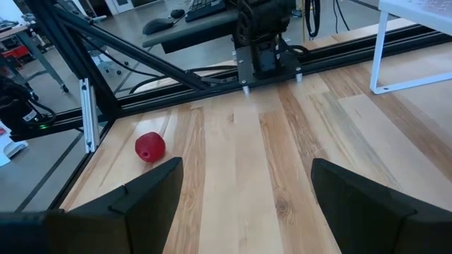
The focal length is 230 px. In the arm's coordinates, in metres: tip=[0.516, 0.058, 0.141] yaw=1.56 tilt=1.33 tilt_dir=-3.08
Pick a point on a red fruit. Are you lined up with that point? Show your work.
Red fruit: pixel (150, 146)
Where the gripper would land if lowered vertically: below the picture
Error right in the picture ≈ -0.162 m
Error up in the picture ≈ 0.190 m
Picture right, in the arm's axes = (cos(yaw), sin(yaw)) = (cos(1.56), sin(1.56)) = (0.011, 1.000)
Picture up, in the arm's axes = (-sin(yaw), cos(yaw)) = (-1.000, 0.011)
Move = error right × picture right + error up × picture up = -0.162 × (0.011, 1.000) + 0.190 × (-1.000, 0.011) = (-0.192, -0.160) m
Goal = tip + move = (0.516, 0.058) + (-0.192, -0.160) = (0.324, -0.102) m
Length of the move = √((-0.192)² + (-0.160)²) = 0.250 m
Lined up (within 0.02 m)? 0.250 ≥ 0.02, so no
